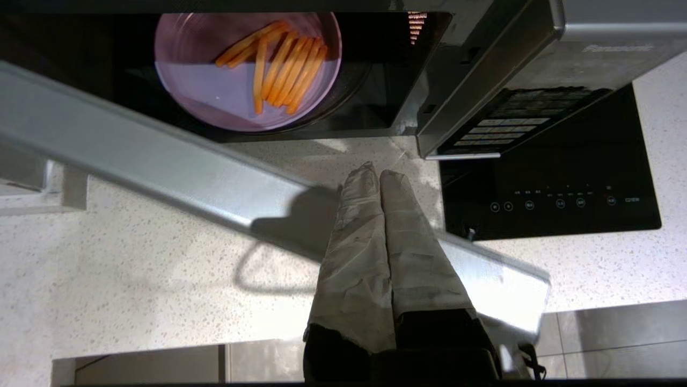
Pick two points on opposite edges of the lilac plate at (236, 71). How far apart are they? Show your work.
Physical size ≈ 19.4 cm
Endpoints: (158, 72), (337, 71)
Size in pixels = √((337 − 158)² + (72 − 71)²) = 179 px
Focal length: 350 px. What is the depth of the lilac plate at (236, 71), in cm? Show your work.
Distance = focal length × physical size ÷ size in pixels = 350 × 19.4 ÷ 179 = 37.9 cm
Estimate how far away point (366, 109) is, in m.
0.42
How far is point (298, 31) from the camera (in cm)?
41.3
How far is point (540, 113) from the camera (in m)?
0.32
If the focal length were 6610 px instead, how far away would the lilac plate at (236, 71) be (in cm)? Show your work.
Distance = focal length × physical size ÷ size in pixels = 6610 × 19.4 ÷ 179 = 716.4 cm
